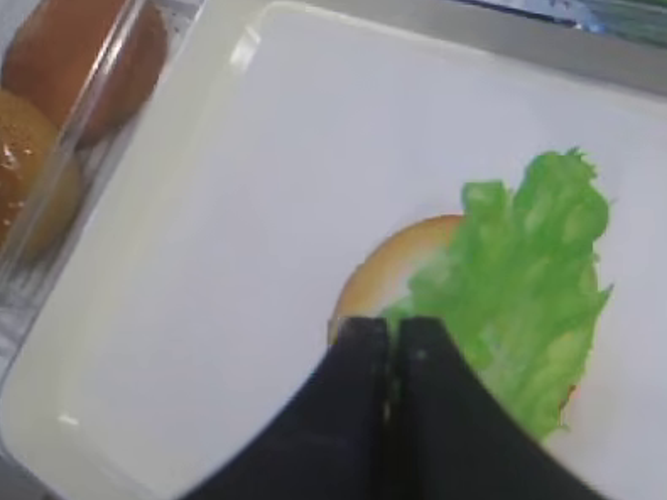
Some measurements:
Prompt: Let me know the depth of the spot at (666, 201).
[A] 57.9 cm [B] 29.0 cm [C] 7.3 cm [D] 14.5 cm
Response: [B] 29.0 cm

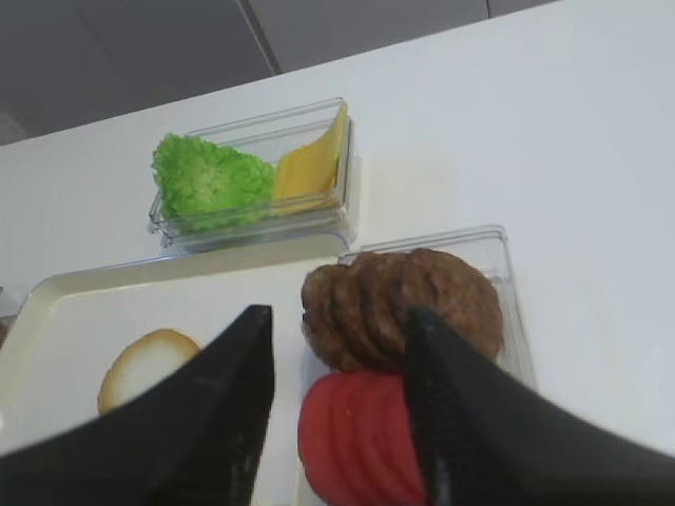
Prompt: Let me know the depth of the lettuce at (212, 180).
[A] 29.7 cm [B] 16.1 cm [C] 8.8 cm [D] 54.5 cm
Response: [D] 54.5 cm

